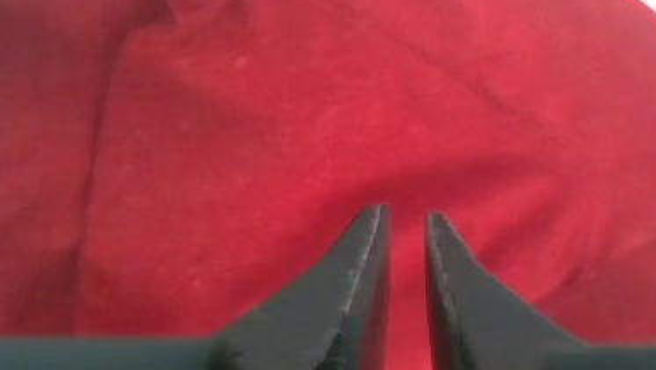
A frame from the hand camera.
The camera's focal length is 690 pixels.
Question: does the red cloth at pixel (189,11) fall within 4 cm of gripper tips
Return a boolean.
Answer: false

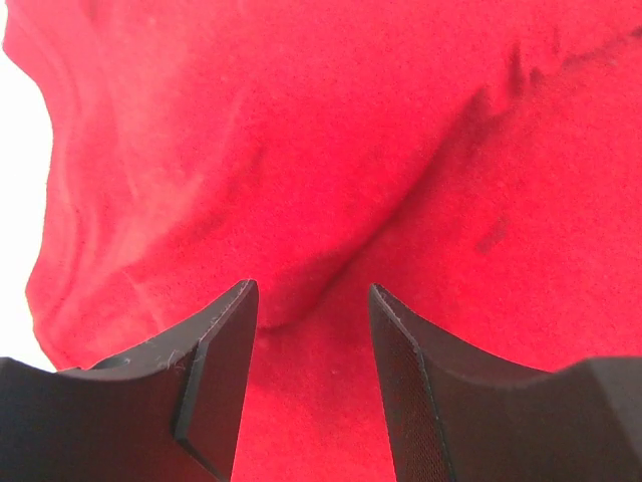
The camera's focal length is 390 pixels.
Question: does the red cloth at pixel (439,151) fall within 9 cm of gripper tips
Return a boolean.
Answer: true

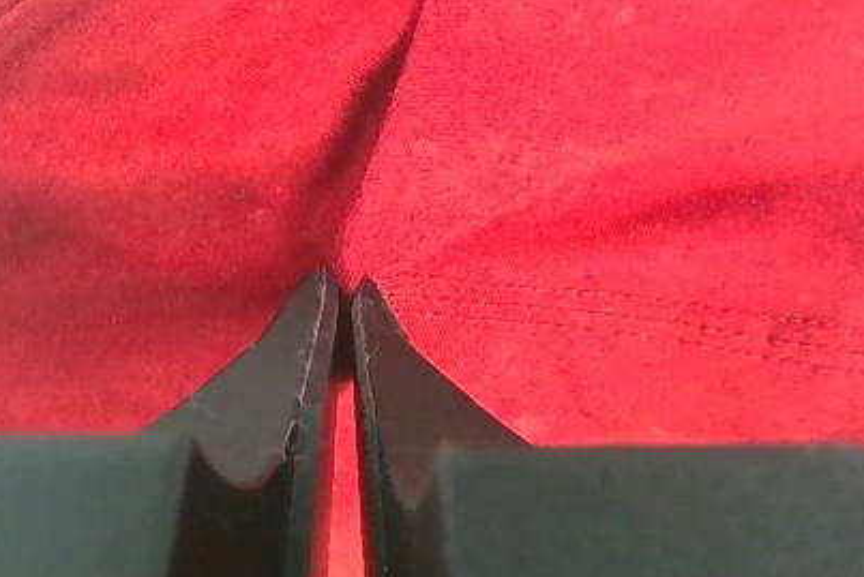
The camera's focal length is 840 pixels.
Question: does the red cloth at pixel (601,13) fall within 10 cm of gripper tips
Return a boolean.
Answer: true

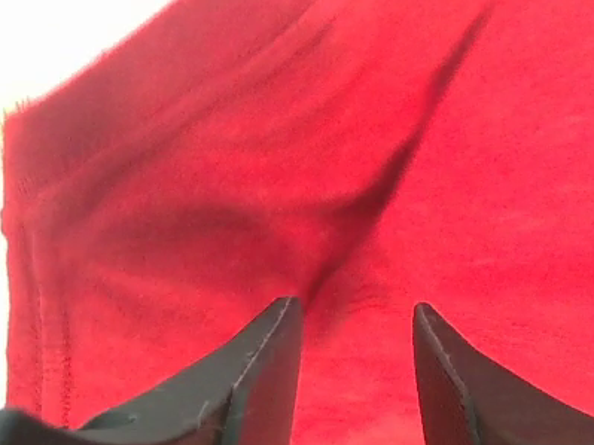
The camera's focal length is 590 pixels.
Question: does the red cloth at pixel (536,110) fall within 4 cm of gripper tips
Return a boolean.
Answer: false

